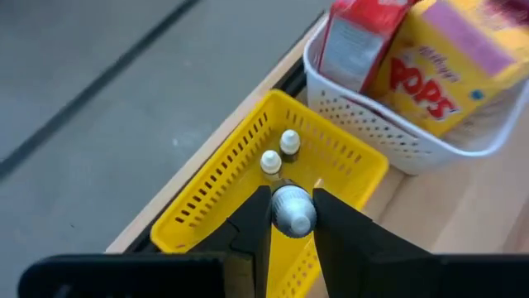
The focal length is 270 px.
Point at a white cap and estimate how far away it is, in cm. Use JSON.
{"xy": [289, 143], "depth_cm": 22.6}
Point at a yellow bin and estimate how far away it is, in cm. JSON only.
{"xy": [339, 161], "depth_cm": 23.7}
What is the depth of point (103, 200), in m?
1.139
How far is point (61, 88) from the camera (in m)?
1.355
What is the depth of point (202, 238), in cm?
24.0
